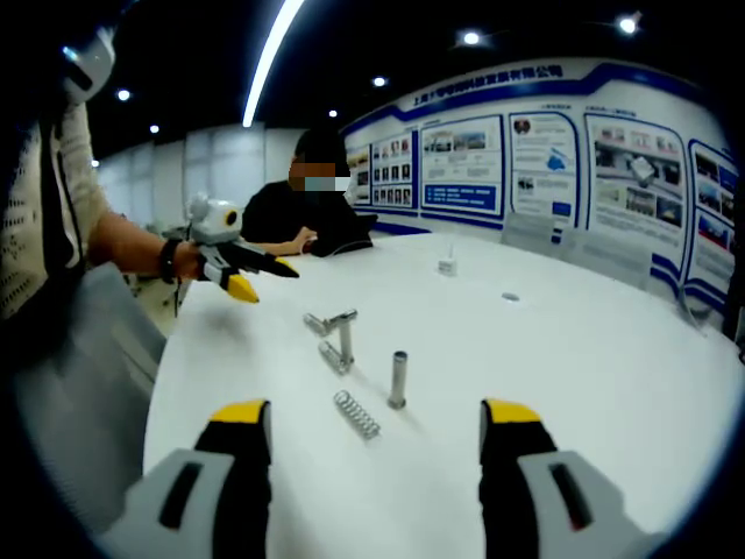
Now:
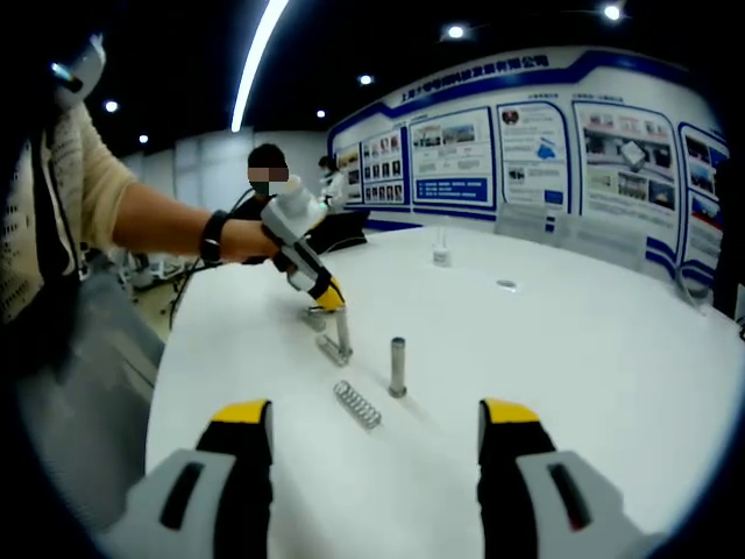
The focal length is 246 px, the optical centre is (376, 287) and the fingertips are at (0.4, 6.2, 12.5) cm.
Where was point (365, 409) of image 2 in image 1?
[364, 419]
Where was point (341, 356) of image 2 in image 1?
[342, 364]
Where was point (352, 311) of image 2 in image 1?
[355, 318]
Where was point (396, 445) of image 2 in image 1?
[393, 456]
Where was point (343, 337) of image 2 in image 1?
[346, 344]
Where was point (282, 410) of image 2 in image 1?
[280, 412]
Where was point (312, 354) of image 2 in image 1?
[314, 360]
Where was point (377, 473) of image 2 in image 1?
[373, 482]
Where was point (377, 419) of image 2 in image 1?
[376, 430]
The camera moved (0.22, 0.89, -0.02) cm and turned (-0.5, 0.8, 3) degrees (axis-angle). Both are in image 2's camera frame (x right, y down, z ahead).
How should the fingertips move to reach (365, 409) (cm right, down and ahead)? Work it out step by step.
Same point in image 1: (364, 419)
Lens distortion: small
Without the rotation = (364, 419) rotated by (0.5, -0.8, -3) degrees = (367, 417)
Shift in y = 417 - 409 = 8 px, too small to triangulate
Depth ≈ 18.1 cm
Right of the camera ≈ -0.9 cm
Down from the camera ≈ 9.8 cm
From the fingertips = (right, down, depth) - fingertips = (-0.9, 9.8, 18.1) - (0.4, 6.2, 12.5) = (-1.3, 3.6, 5.6) cm
Is that point where the fingertips would close? no
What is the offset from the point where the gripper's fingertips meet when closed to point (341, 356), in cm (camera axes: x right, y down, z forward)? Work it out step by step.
Same point in image 1: (342, 364)
Lens distortion: small
Without the rotation = (342, 364) rotated by (0.5, -0.8, -3) degrees = (343, 364)
Shift in y = 364 - 356 = 8 px, too small to triangulate
Depth ≈ 25.4 cm
Right of the camera ≈ -3.7 cm
Down from the camera ≈ 7.4 cm
From the fingertips = (right, down, depth) - fingertips = (-3.7, 7.4, 25.4) - (0.4, 6.2, 12.5) = (-4.1, 1.2, 12.9) cm
Is that point where the fingertips would close? no
